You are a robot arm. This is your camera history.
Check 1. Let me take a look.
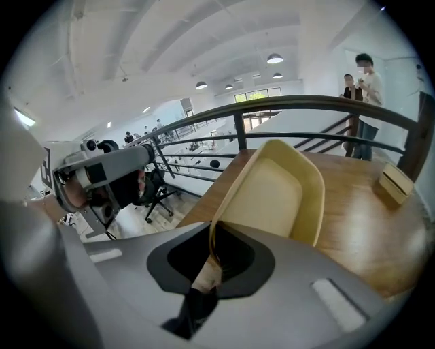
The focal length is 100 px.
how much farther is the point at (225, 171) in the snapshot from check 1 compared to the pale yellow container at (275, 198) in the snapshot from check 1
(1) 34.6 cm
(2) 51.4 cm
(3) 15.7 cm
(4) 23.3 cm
1
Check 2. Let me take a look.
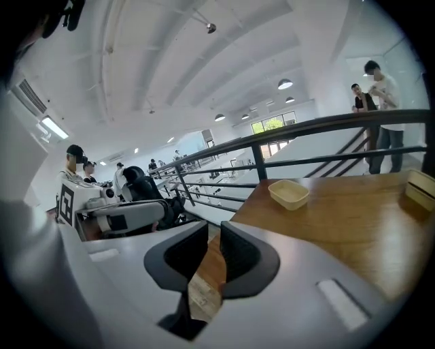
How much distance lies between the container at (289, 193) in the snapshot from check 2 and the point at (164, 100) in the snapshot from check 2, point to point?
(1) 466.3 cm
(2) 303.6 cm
1
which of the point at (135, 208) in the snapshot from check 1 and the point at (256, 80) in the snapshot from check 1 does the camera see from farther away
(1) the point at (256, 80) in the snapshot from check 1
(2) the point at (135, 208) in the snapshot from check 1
1
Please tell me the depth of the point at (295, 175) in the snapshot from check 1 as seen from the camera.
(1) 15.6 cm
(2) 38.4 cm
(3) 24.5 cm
1
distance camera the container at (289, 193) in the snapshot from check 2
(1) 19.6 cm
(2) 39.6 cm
2
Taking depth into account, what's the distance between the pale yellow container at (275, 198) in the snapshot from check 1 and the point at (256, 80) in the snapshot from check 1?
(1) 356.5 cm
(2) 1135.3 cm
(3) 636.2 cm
3
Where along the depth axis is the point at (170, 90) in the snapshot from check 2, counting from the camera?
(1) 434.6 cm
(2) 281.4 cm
2
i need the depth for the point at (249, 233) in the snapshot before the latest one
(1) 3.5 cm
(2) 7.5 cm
2
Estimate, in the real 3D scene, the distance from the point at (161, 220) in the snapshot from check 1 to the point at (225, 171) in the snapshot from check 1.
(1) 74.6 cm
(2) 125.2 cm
2
